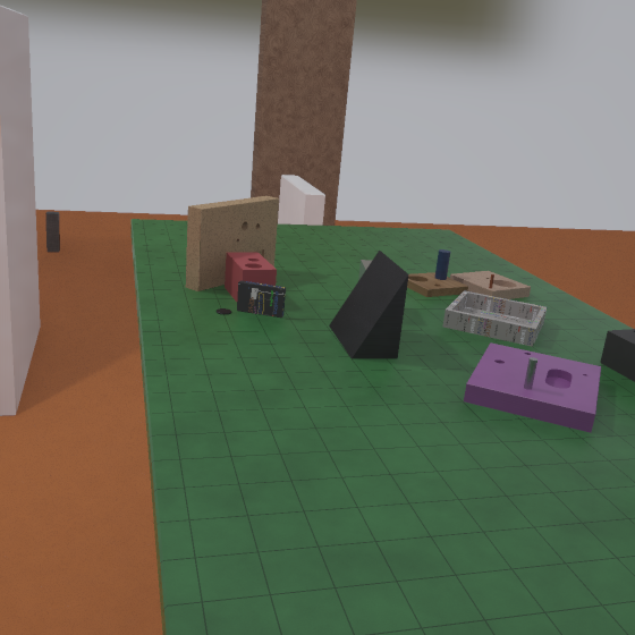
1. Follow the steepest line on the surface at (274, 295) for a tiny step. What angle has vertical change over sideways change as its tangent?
90 degrees
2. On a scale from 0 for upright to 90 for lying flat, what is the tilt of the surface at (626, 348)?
1 degree
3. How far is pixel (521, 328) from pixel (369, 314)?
9 inches
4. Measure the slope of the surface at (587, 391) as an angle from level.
0 degrees
